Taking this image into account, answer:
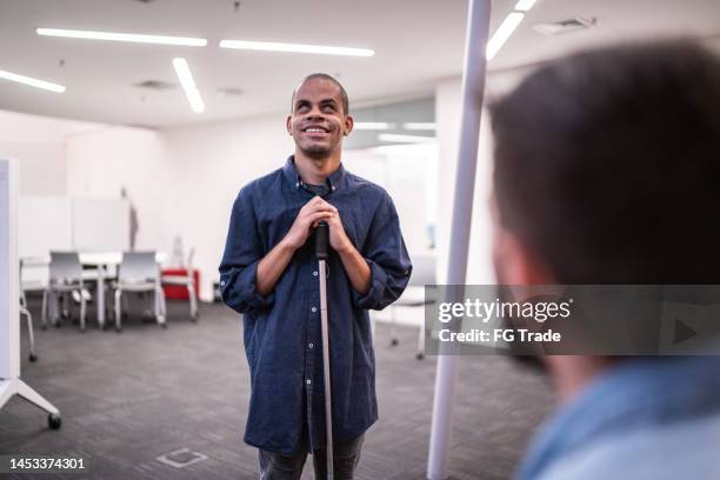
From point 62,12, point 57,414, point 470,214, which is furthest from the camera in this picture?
point 62,12

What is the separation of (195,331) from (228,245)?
5.82 metres

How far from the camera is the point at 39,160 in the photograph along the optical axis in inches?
471

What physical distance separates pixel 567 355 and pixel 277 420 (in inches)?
39.4

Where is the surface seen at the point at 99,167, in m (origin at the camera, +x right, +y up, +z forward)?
(-5.38, 1.49, 11.88)

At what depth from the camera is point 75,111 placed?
28.8ft

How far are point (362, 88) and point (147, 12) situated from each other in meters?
3.12

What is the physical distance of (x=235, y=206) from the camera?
4.45 ft

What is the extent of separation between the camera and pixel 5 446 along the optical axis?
10.3 ft

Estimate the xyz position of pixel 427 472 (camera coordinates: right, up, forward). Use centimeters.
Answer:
(34, -116, 287)

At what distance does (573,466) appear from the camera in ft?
1.13

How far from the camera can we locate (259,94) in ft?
25.0

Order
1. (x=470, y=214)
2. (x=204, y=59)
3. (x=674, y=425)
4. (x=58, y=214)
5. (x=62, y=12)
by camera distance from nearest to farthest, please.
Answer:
(x=674, y=425), (x=470, y=214), (x=62, y=12), (x=204, y=59), (x=58, y=214)

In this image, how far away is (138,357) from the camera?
5.45m

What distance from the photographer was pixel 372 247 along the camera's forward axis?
57.7 inches

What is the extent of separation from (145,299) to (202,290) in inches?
42.5

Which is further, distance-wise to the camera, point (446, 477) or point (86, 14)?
point (86, 14)

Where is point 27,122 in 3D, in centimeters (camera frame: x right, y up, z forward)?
(-673, 237, 1164)

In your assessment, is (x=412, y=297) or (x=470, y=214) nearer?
(x=470, y=214)

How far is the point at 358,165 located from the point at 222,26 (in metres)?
3.39

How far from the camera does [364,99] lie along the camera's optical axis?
774 cm

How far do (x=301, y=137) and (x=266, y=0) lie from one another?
3.38 metres

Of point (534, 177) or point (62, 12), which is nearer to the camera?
point (534, 177)
